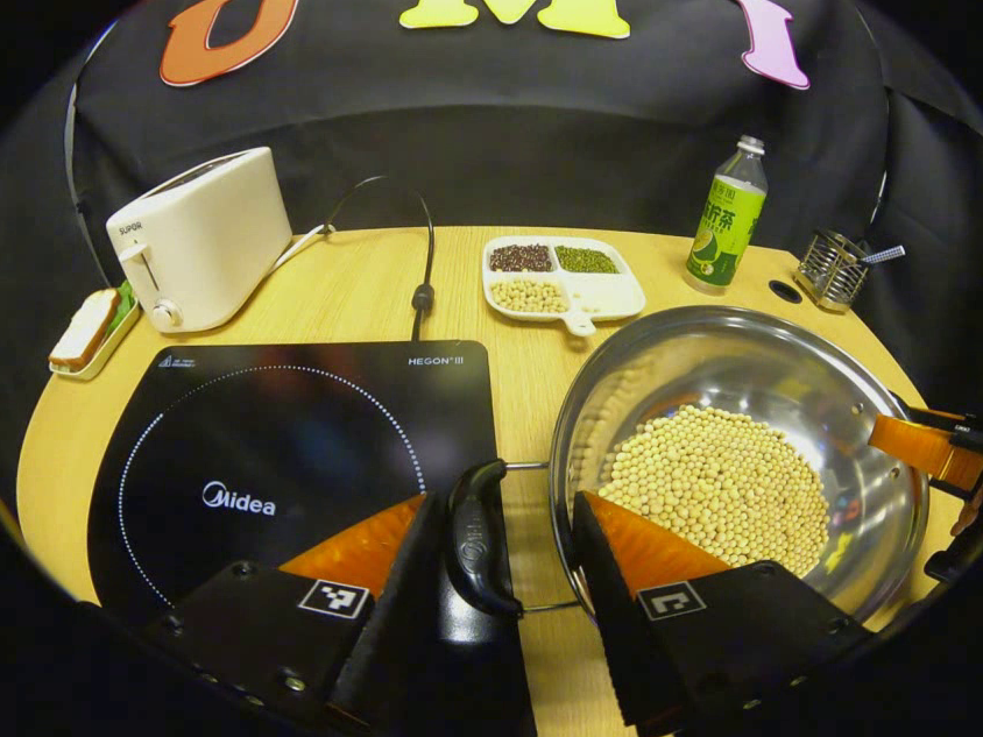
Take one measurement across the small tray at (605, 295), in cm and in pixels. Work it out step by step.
Physical span: about 15.2 cm
Edges: (484, 283), (641, 288)
Span in pixels = sqrt((641 - 484)^2 + (288 - 283)^2) = 157 px
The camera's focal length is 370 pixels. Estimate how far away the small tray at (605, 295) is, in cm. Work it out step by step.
Distance = focal length * physical span / span in pixels = 370 * 15.2 / 157 = 35.8 cm
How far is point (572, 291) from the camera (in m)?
0.328
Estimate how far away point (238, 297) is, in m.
0.300
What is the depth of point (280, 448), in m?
0.180
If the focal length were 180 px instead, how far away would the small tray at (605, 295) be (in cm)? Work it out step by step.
Distance = focal length * physical span / span in pixels = 180 * 15.2 / 157 = 17.4 cm
